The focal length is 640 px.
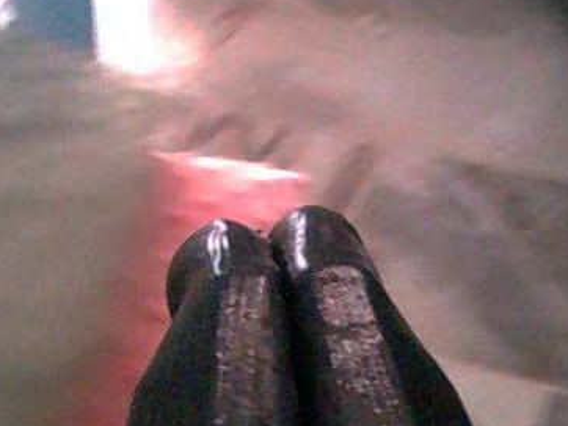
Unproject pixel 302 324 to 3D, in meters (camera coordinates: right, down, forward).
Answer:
(0.002, 0.012, 0.069)

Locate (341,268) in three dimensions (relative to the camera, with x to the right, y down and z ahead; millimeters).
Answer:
(7, 7, 77)

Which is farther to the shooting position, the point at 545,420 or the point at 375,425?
the point at 545,420

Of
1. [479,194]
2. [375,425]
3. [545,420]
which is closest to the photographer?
[375,425]

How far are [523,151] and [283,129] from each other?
0.312 m

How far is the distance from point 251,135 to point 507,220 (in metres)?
0.325

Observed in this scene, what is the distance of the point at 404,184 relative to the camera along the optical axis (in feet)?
2.601

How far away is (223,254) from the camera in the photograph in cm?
7.7

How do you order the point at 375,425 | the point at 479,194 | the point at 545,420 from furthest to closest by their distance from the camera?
the point at 479,194 → the point at 545,420 → the point at 375,425

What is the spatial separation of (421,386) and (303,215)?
33mm

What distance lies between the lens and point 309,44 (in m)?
0.962

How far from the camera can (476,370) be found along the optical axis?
62.9 centimetres

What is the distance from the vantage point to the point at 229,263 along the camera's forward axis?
0.243 ft

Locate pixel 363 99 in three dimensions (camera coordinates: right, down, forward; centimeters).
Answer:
(10.7, -15.6, 88.4)

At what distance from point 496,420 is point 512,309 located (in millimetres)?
131

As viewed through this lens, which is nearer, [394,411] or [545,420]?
[394,411]

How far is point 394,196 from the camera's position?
77.7cm

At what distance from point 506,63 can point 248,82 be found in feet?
1.259

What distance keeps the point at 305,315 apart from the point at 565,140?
89.2 centimetres

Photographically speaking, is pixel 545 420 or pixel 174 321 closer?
pixel 174 321

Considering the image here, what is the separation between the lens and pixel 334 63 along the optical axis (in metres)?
0.933

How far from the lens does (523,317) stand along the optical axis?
26.76 inches

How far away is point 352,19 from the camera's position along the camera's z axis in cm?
101.8
